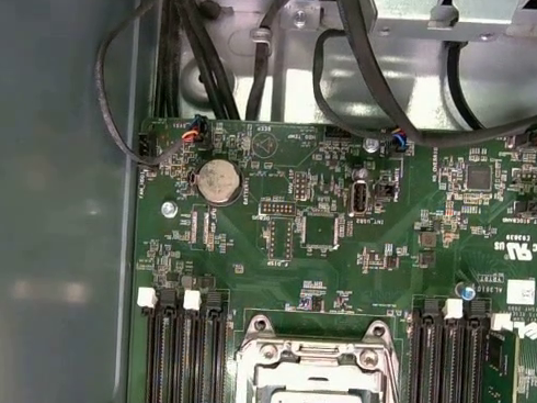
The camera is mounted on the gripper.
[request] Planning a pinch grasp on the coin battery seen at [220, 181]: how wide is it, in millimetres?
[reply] 20
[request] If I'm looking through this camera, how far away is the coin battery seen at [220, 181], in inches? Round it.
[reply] 8
